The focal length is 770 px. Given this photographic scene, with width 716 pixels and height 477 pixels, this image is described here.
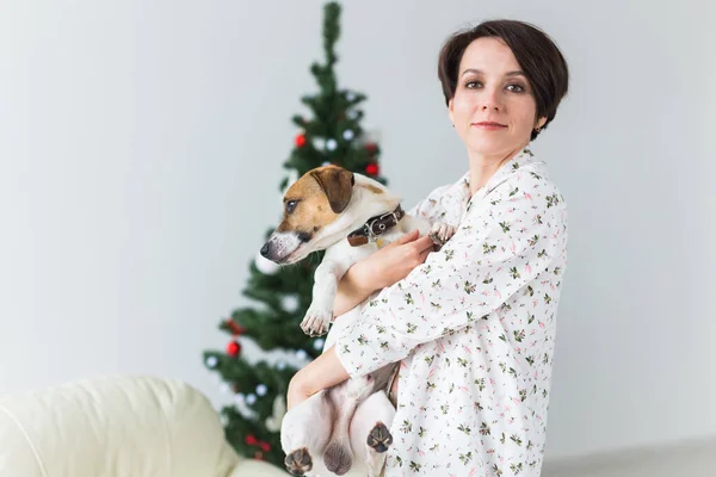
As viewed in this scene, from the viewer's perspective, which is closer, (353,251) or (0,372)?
(353,251)

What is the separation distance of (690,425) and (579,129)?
72.6 inches

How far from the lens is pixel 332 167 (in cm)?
172

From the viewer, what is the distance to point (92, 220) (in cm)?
331

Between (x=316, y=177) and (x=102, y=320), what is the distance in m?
2.01

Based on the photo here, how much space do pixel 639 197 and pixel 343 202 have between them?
10.0 feet

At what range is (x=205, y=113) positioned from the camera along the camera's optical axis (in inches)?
137

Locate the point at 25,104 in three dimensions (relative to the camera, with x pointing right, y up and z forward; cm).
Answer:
(-135, 55, 313)

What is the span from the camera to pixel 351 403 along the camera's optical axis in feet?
5.36

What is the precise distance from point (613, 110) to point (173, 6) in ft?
7.78

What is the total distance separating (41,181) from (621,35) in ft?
10.0

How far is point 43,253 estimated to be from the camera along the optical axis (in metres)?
3.23

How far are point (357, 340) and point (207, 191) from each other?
83.4 inches

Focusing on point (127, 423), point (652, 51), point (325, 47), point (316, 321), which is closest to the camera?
point (316, 321)

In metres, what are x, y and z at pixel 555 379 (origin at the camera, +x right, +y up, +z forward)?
(1.07, -0.77, 4.20)

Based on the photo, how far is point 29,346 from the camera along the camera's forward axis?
10.6ft

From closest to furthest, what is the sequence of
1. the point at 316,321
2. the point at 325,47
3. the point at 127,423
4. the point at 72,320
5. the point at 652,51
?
the point at 316,321 → the point at 127,423 → the point at 325,47 → the point at 72,320 → the point at 652,51

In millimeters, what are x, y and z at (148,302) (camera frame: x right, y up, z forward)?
(-941, -287, 3463)

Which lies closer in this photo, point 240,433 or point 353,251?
point 353,251

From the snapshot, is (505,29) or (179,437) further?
(179,437)

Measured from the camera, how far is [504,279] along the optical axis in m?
1.48

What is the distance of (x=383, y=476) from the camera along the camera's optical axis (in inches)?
61.6

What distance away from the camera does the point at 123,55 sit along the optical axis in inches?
130
